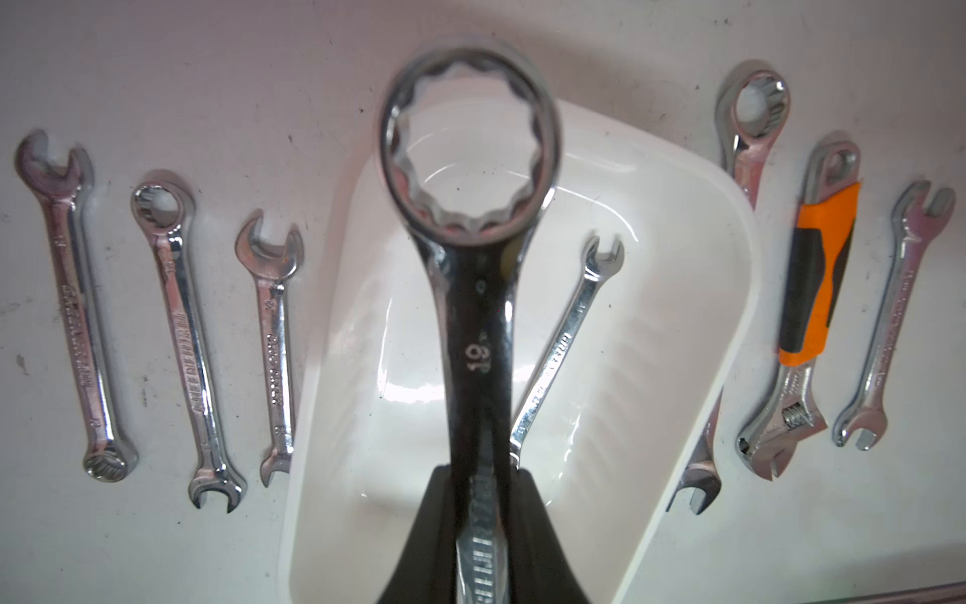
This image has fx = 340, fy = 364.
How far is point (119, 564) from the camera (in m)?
0.210
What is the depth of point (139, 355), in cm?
17.9
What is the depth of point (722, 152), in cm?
18.1
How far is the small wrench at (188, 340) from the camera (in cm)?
17.9
